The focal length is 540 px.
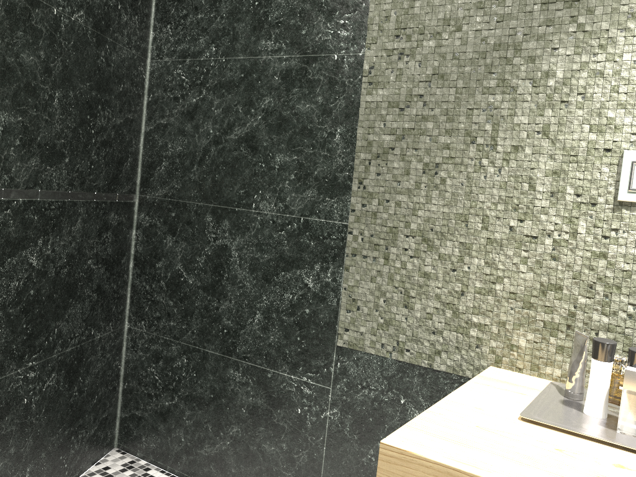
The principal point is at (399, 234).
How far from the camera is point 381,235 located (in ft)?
5.61

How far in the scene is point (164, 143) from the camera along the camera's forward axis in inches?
85.4

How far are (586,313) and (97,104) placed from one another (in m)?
1.75

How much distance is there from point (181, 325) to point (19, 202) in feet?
2.46

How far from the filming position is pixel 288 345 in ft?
6.17

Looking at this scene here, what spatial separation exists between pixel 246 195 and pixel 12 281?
0.75m

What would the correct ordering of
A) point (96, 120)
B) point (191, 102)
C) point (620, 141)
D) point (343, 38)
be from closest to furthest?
point (620, 141) → point (343, 38) → point (96, 120) → point (191, 102)

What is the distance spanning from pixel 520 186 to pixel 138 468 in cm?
185

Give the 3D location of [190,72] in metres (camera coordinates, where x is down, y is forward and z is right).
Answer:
(-0.63, 2.10, -0.81)

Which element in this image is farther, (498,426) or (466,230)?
(466,230)

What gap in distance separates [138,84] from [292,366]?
50.3 inches

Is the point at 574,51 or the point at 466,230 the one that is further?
the point at 466,230

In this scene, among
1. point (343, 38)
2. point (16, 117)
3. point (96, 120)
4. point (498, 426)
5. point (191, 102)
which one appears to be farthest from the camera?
point (191, 102)

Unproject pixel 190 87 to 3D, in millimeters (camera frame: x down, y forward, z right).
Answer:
(-571, 2104, -810)

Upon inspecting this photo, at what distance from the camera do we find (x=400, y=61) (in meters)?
1.68

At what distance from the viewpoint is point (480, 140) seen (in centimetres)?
156

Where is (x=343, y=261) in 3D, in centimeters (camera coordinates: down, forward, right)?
(9, 178, -18)

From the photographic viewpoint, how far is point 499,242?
153cm

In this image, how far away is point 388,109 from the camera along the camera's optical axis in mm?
1697

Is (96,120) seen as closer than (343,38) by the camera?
No

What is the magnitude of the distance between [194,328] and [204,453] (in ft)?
1.54

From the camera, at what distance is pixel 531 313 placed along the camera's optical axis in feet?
4.89

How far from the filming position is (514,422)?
44.8 inches
